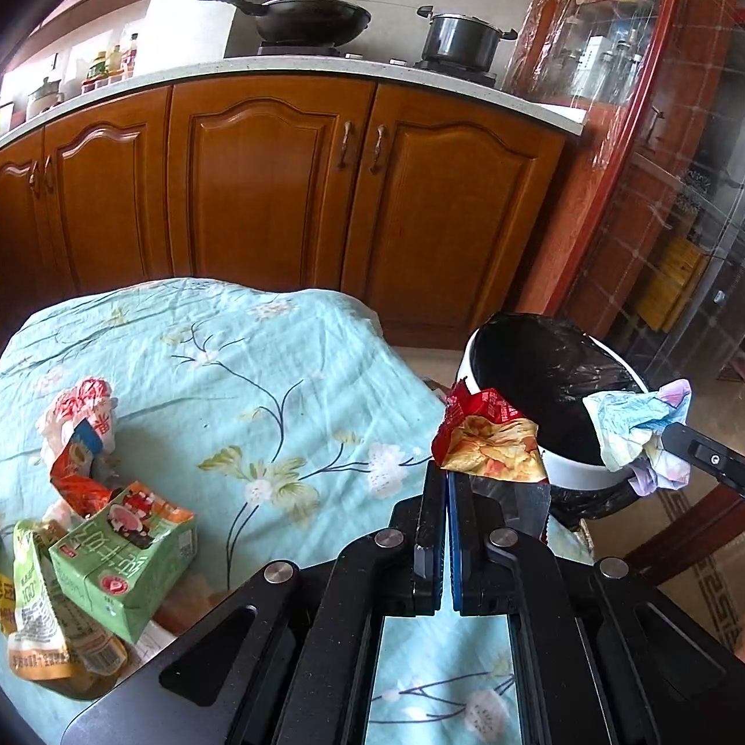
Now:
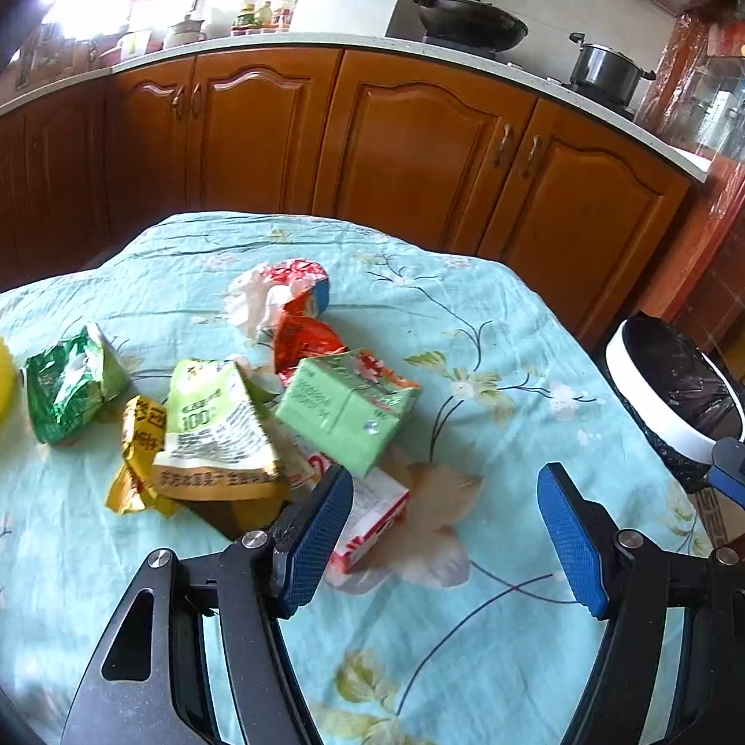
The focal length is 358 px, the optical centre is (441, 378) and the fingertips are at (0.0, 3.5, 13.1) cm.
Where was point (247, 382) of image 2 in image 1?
[44, 555]
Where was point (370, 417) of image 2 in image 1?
[105, 602]
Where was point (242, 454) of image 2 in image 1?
[51, 633]
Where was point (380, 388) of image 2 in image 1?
[141, 540]
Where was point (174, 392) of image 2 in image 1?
[16, 562]
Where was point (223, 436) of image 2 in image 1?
[43, 610]
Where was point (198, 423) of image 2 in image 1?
[30, 596]
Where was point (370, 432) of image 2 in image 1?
[112, 614]
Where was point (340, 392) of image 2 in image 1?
[79, 580]
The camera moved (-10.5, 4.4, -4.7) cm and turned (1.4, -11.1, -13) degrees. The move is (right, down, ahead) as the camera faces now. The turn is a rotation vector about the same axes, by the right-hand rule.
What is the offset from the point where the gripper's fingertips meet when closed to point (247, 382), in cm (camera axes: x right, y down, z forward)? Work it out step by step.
In image 1: (44, 555)
Lens distortion: too large to triangulate
Estimated depth ~ 15.3 cm
Right of the camera ~ -9.3 cm
Down from the camera ~ 0.2 cm
Offset = (right, down, depth) - fingertips = (-9.3, 0.2, 15.3) - (0.0, 3.5, 13.1) = (-9.3, -3.3, 2.2) cm
Between the fingers? no
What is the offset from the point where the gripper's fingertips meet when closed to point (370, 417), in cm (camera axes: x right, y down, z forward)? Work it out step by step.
In image 1: (105, 602)
Lens distortion: too large to triangulate
Estimated depth ~ 13.9 cm
Right of the camera = (x - centre x) * depth / focal length = (370 - 441) * 13.9 / 358 = -2.8 cm
Down from the camera = (y - centre y) * depth / focal length = (417 - 378) * 13.9 / 358 = 1.5 cm
Offset = (right, down, depth) - fingertips = (-2.8, 1.5, 13.9) - (0.0, 3.5, 13.1) = (-2.8, -2.0, 0.8) cm
Between the fingers? maybe
